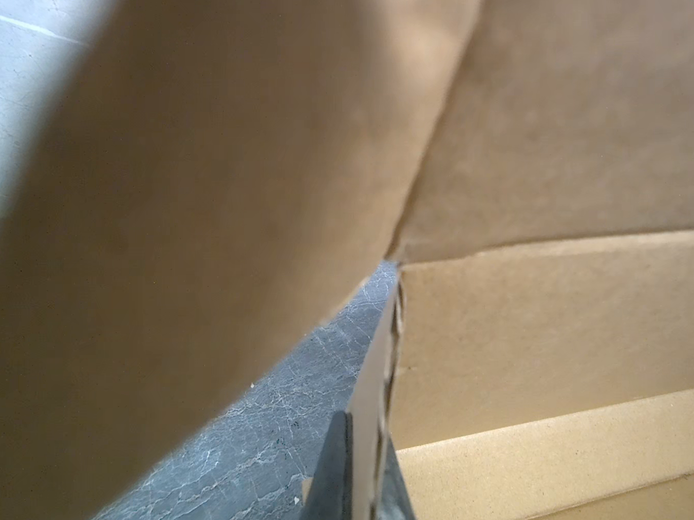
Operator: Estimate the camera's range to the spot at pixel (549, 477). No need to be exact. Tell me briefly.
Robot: 188 mm.
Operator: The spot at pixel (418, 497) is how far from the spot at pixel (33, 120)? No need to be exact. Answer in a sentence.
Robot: I get 506 mm.
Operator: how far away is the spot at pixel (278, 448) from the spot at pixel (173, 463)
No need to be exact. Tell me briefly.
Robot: Around 60 mm, point to point.
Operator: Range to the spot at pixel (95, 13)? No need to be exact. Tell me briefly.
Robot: 348 mm from the camera.
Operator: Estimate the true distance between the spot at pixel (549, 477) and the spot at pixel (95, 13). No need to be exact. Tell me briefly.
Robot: Close to 528 mm.
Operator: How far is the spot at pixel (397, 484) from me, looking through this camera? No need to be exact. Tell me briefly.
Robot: Maybe 75 mm.
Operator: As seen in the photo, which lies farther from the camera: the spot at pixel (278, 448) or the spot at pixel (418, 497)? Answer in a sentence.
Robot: The spot at pixel (278, 448), it's more distant.
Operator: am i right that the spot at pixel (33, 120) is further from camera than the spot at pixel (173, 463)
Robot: Yep
